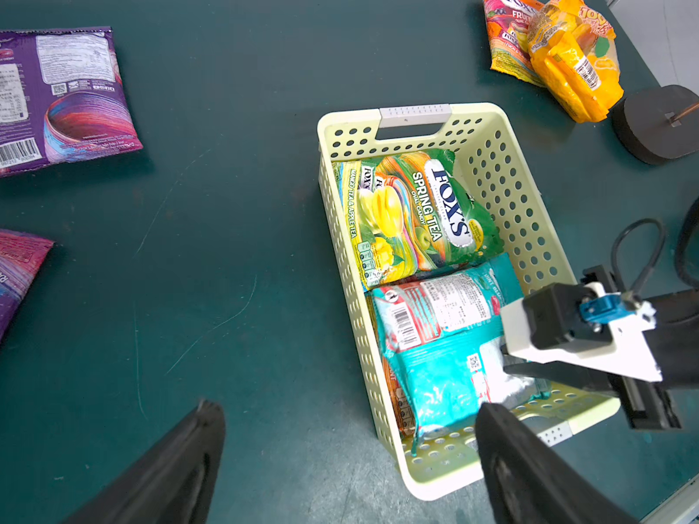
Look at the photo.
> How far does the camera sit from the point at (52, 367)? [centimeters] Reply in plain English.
The z-distance from the camera to the point at (52, 367) is 24.4 centimetres.
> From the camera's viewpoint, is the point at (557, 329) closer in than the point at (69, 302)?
Yes.
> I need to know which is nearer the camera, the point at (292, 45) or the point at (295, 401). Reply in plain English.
When the point at (292, 45) and the point at (295, 401) are compared by distance to the camera, the closer is the point at (295, 401).
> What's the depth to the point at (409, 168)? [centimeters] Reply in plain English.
By my estimate, the point at (409, 168) is 31.2 centimetres from the camera.
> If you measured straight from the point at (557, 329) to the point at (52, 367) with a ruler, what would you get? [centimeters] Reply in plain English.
Between the point at (557, 329) and the point at (52, 367), the distance is 38.2 centimetres.
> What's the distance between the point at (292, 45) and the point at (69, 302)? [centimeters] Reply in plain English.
From the point at (292, 45) to the point at (69, 302) it is 36.5 centimetres.
